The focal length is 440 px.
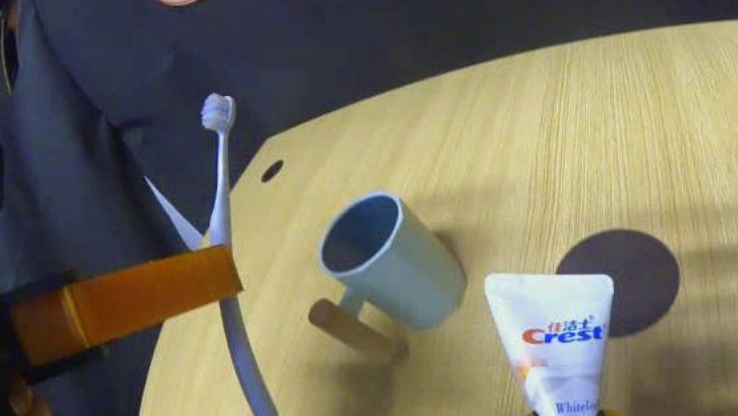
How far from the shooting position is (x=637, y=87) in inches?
14.70

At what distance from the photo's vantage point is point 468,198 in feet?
1.335

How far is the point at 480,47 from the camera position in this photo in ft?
1.866

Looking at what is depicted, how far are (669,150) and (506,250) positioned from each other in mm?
175

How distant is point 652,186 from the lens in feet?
0.932

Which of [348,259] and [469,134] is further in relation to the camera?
[469,134]

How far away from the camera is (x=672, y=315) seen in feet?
0.689

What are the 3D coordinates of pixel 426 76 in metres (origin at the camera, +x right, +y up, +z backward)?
(0.076, 0.232, -0.648)

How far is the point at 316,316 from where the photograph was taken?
28.7 cm

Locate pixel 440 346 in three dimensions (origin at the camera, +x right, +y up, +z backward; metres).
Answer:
(0.049, -0.119, -0.311)

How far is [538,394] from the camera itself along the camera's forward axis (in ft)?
0.395

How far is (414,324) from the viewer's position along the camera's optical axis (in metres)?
0.328

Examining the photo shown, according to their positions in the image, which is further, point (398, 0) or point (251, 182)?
point (251, 182)

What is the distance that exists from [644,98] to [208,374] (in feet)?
2.082

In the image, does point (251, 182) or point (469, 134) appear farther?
point (251, 182)

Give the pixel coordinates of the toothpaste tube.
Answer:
(556, 350)

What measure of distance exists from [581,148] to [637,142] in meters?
0.054
